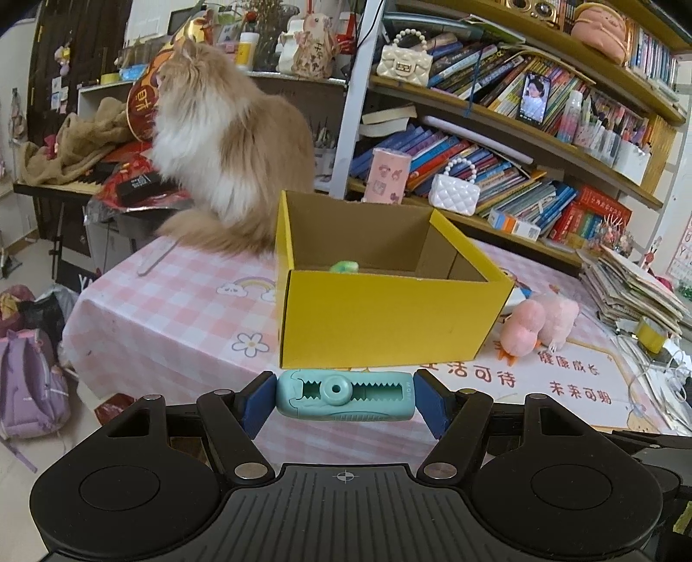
[request] From where the camera stands, is point column 311, row 191 or point column 303, row 402 closer?
[reply] point column 303, row 402
[request] Locate a pink checked tablecloth and estimate the distance from the camera (centimetres). It may not be in the frame, in which case answer "skip".
[reply] column 172, row 302, 36.0 centimetres
[request] Find a yellow cardboard box. Give the pixel, then the depth in centimetres. It may not be in the frame, in which case answer "skip".
[reply] column 389, row 319, 31.0 centimetres
[request] Point column 462, row 466 or point column 446, row 253: which one is nearer the camera?
[reply] point column 462, row 466
